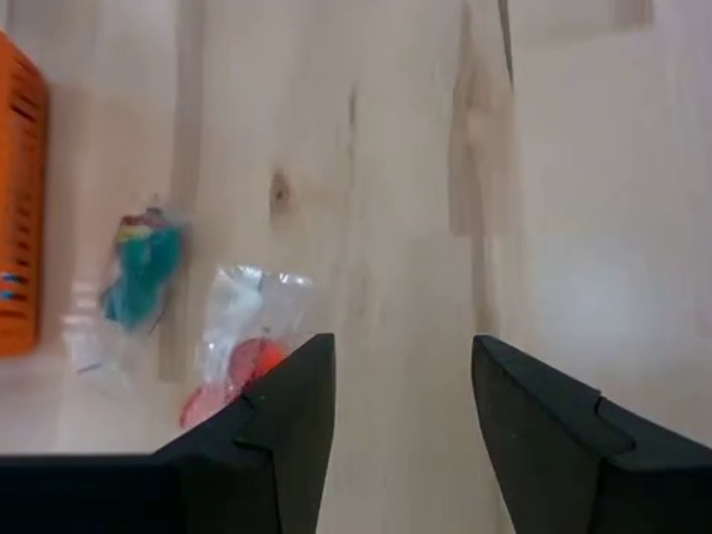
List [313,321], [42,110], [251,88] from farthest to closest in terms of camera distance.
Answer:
[42,110]
[251,88]
[313,321]

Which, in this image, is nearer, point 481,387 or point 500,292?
point 481,387

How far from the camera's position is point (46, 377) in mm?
190

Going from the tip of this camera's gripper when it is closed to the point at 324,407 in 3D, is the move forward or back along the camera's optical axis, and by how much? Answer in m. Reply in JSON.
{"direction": "back", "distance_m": 0.023}

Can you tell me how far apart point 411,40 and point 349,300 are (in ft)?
0.313

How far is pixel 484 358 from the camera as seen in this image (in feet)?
0.310

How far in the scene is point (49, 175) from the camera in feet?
0.684

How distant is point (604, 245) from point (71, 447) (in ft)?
0.660

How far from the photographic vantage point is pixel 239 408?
0.229ft

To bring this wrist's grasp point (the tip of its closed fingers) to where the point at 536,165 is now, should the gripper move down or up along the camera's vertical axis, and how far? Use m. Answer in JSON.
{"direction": "up", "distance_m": 0.052}

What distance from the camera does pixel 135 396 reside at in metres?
0.178

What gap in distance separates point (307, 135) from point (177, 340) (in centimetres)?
8.9

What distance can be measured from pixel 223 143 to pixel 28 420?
0.440ft

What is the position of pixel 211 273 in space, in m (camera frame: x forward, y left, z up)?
(0.178, 0.053, -0.003)

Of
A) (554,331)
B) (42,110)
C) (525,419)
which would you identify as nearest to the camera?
(525,419)

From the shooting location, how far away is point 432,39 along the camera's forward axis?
0.170 m

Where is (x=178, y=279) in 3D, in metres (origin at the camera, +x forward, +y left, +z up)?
(0.181, 0.067, -0.005)

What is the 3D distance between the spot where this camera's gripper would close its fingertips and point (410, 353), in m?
0.045

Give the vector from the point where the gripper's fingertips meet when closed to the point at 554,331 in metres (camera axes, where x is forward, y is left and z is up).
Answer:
(0.033, -0.048, 0.001)

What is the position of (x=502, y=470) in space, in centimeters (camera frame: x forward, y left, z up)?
(8.8, -2.7, -3.8)

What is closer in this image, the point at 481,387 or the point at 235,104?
the point at 481,387

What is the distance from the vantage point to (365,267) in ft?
0.531

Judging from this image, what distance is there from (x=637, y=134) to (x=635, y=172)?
0.041ft

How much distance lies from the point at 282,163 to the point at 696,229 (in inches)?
5.30

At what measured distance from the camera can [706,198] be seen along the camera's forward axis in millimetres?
137

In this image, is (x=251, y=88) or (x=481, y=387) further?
(x=251, y=88)

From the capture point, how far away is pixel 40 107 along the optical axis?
0.210 metres
